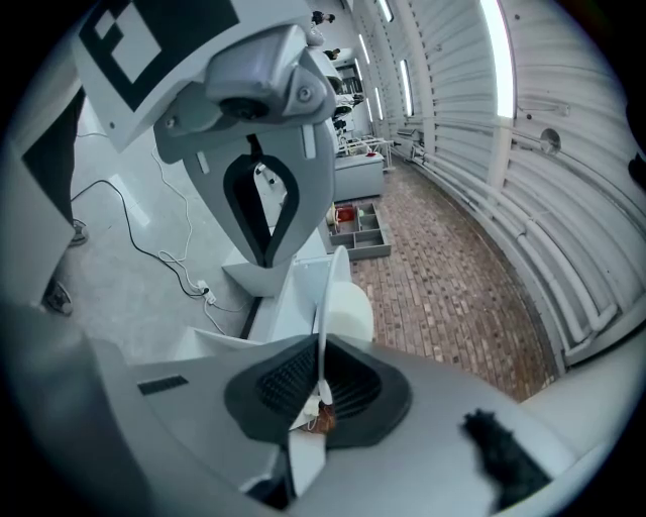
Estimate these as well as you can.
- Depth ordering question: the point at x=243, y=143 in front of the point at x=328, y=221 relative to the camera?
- Yes
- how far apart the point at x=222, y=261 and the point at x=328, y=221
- Roughly 106.7 cm in a straight line.
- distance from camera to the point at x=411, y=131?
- Approximately 261.8 cm.
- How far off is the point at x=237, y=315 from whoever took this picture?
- I'd estimate 110.8 cm.
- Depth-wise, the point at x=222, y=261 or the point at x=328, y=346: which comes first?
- The point at x=328, y=346 is nearer the lens.
